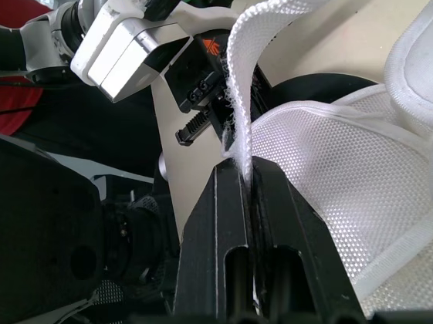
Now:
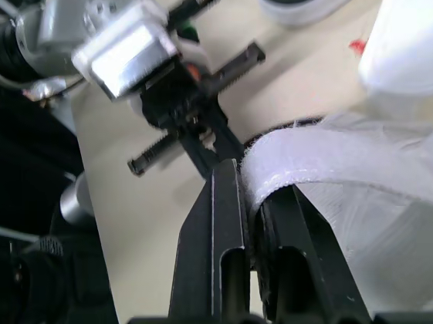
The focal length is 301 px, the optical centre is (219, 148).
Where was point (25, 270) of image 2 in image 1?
[129, 226]
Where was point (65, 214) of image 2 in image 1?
[162, 173]
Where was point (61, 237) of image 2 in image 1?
[158, 197]
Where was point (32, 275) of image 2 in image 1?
[134, 231]
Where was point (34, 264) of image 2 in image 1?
[136, 222]
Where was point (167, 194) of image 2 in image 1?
hidden
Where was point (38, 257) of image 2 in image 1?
[140, 215]
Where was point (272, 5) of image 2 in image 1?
out of view
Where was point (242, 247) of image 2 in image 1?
on the gripper
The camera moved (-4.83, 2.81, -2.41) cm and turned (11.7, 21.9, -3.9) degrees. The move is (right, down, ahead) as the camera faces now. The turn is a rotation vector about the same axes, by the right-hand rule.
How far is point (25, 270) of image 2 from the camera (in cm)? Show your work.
Same point in image 1: (129, 226)
Lens distortion: small
Corrected for the turn = (129, 226) rotated by (-11.7, -21.9, 3.9) degrees = (-48, 313)
Parallax in x = -48 - 25 = -73 px
Pixels from centre = -48 - 219 = -267 px
Depth = (focal length · move right - pixels from centre · move ahead) / parallax = (301 · (-4.83) - (-267) · (-2.41)) / (-73) = (-1453.83 - 643.47) / (-73) = -2097.3 / (-73) = 28.7 cm
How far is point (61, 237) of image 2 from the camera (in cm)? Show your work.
Same point in image 1: (158, 197)
Lens distortion: small
Corrected for the turn = (158, 197) rotated by (-11.7, -21.9, 3.9) degrees = (5, 270)
Parallax in x = 5 - 61 = -56 px
Pixels from centre = 5 - 219 = -214 px
Depth = (focal length · move right - pixels from centre · move ahead) / parallax = (301 · (-4.83) - (-214) · (-2.41)) / (-56) = (-1453.83 - 515.74) / (-56) = -1969.57 / (-56) = 35.2 cm
